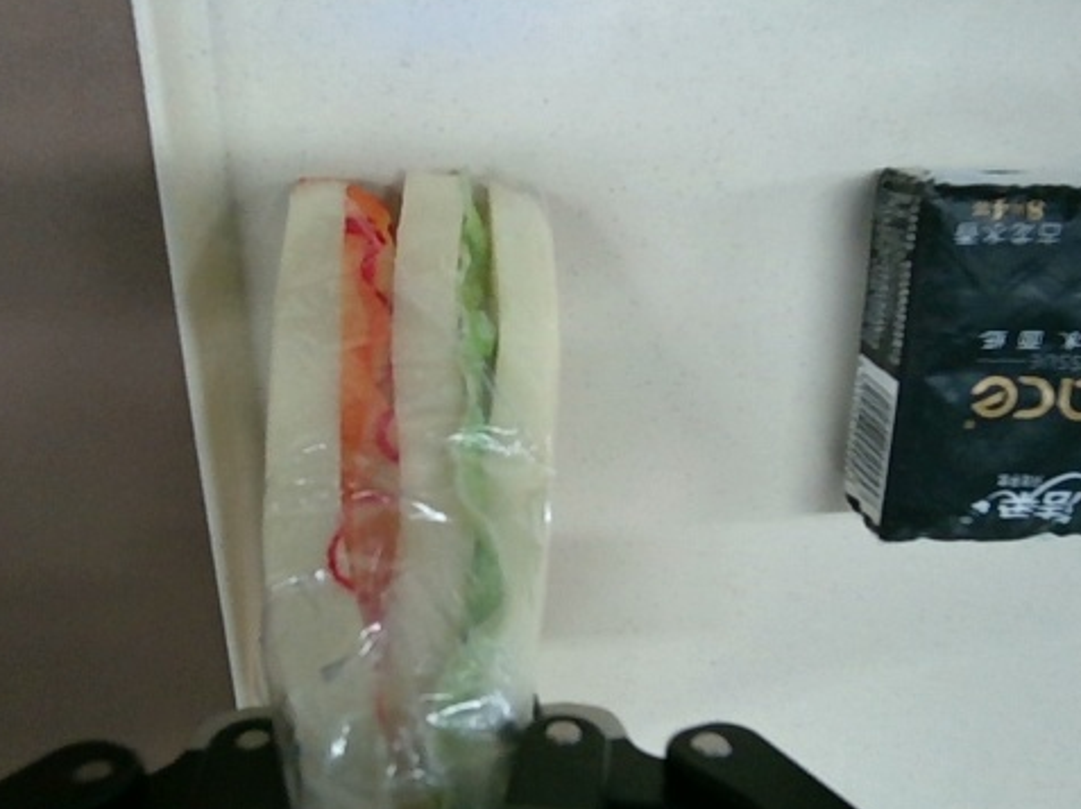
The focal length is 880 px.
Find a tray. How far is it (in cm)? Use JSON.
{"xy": [681, 28], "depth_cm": 17.6}
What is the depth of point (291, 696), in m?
0.113
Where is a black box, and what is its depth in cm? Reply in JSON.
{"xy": [1023, 300], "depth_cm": 16.6}
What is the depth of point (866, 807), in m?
0.238
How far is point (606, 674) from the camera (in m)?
0.223
